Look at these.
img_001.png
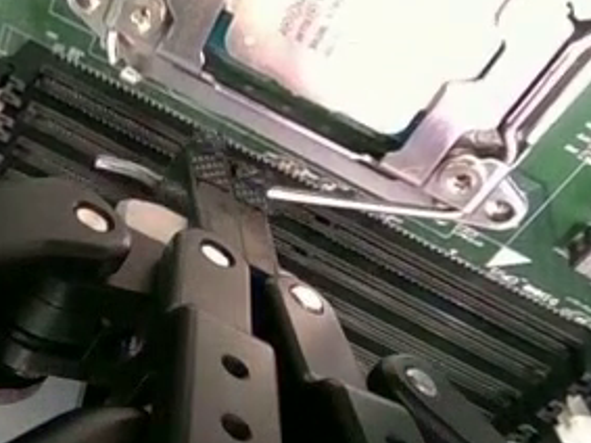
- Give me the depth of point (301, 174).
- ~18.1 centimeters
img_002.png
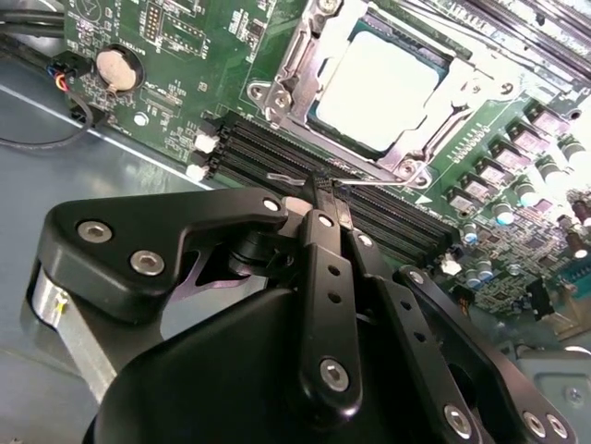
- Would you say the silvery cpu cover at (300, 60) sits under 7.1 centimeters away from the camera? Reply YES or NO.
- NO
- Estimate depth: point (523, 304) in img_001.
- ~18.9 centimeters
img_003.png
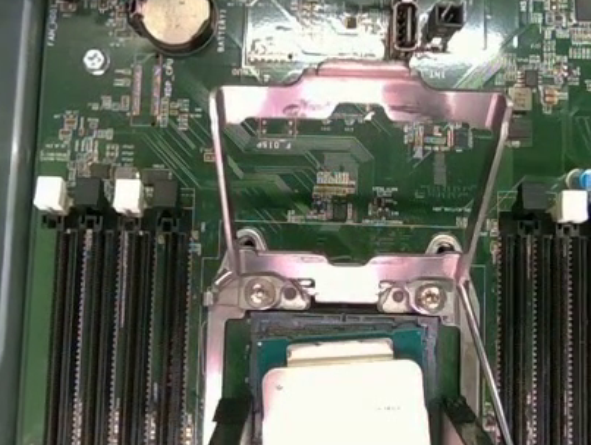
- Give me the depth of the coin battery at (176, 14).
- ~16.3 centimeters
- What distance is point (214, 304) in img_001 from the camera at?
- ~10.8 centimeters
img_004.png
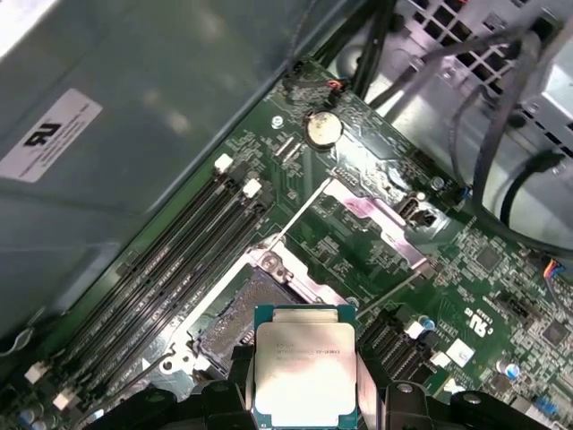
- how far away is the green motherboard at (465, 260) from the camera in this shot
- ~20.7 centimeters
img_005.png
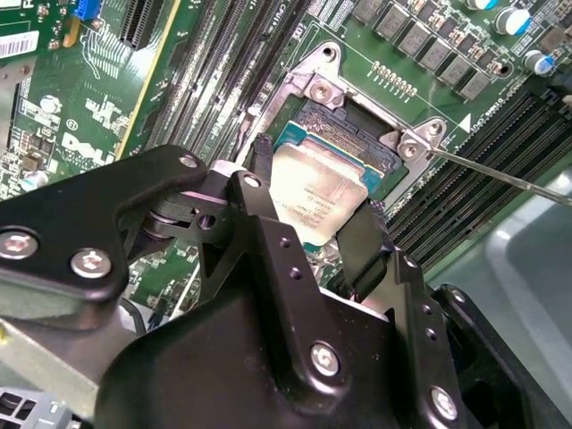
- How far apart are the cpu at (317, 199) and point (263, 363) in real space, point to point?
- ~9.4 centimeters
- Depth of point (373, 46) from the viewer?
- ~13.6 centimeters
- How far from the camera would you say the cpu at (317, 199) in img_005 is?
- ~15.0 centimeters
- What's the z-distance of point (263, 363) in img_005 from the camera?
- ~6.3 centimeters
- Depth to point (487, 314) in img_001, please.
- ~19.3 centimeters
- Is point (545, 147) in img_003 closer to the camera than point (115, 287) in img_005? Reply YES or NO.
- NO
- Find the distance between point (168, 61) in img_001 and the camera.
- ~16.5 centimeters
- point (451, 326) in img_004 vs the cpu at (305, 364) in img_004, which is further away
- point (451, 326) in img_004
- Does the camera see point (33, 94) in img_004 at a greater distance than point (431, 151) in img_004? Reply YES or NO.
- NO
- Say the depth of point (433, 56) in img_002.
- ~14.5 centimeters
